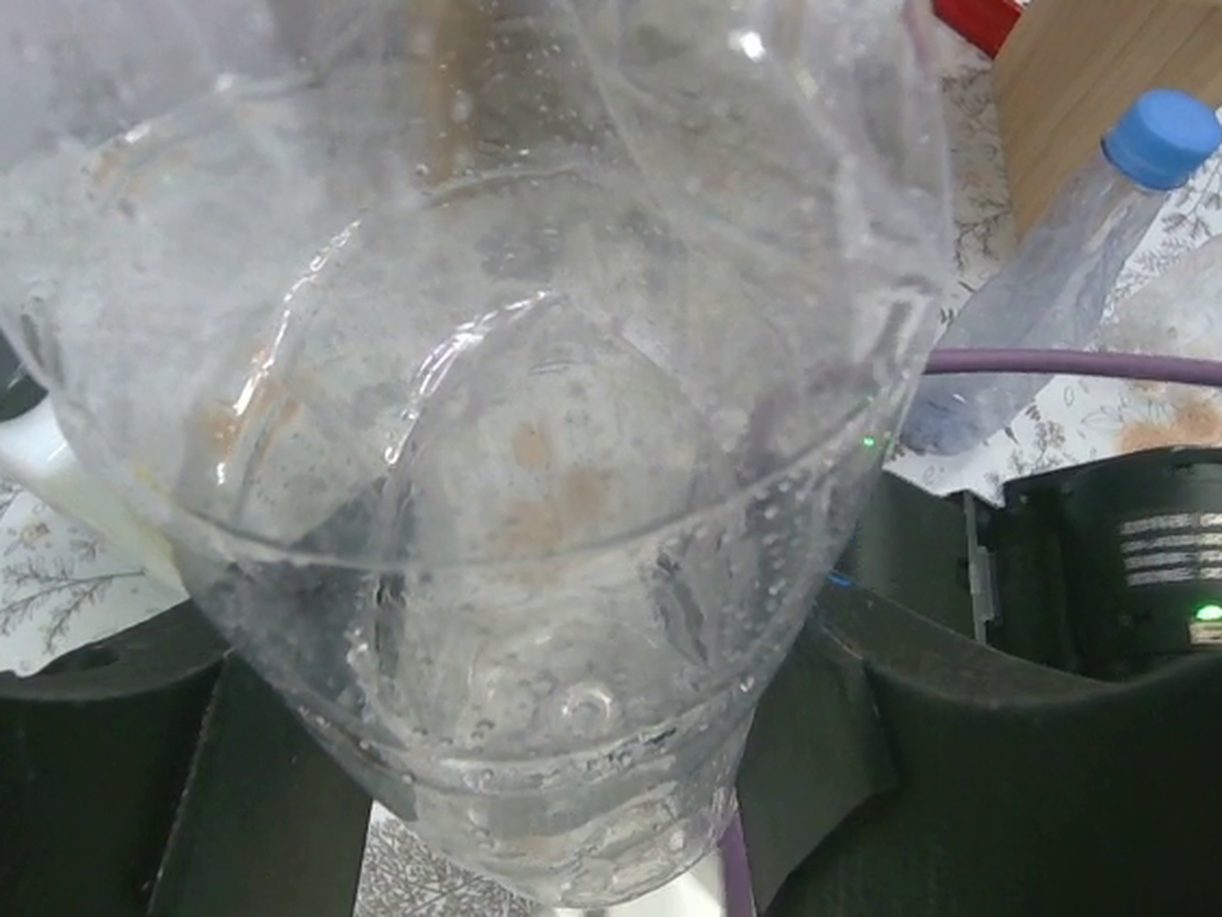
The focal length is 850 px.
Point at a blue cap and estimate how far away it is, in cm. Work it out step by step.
Location: (1168, 135)
Opposite edges: (1131, 177), (1198, 101)
Span in pixels = sqrt((1198 - 1131)**2 + (177 - 101)**2) = 101 px
Real span ~ 3.4 cm
Distance from the camera = focal length * real span / span in pixels = 850 * 3.4 / 101 = 28.6 cm
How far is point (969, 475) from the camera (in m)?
0.47
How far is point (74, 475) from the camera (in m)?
0.28
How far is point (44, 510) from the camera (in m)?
0.43
